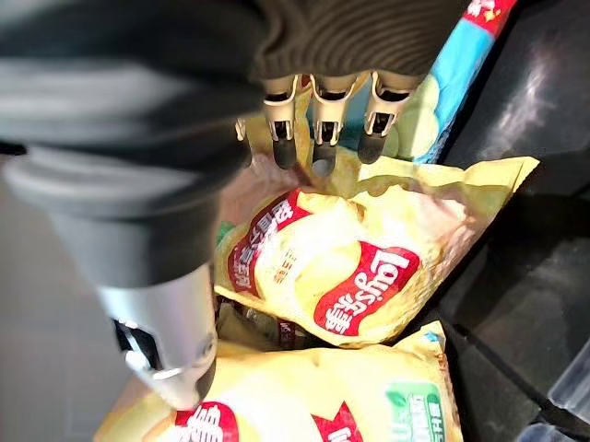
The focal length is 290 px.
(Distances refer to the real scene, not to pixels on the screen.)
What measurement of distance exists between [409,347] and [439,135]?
17.7 cm

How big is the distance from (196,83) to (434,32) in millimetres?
61

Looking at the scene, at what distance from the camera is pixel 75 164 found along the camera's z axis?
0.047 meters

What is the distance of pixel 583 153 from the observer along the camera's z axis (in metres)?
0.161

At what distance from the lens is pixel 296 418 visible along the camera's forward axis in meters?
0.163

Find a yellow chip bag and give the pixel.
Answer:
[342,268]

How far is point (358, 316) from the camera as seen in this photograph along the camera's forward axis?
201mm

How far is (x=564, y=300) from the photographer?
0.494ft

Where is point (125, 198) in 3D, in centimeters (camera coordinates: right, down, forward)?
(-2.6, -0.6, 4.9)

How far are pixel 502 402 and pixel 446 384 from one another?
0.029 metres

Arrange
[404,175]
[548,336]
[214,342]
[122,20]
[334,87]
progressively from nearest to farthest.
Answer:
1. [122,20]
2. [214,342]
3. [334,87]
4. [548,336]
5. [404,175]

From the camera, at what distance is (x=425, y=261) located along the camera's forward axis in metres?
0.179

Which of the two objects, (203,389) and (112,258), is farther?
(203,389)

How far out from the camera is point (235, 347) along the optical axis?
0.212 metres

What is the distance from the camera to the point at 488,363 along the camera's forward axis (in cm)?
18.0

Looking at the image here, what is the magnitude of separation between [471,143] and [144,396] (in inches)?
12.01

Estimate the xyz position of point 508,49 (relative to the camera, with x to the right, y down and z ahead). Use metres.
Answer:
(0.180, -0.148, 0.229)

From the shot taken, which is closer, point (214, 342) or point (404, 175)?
point (214, 342)
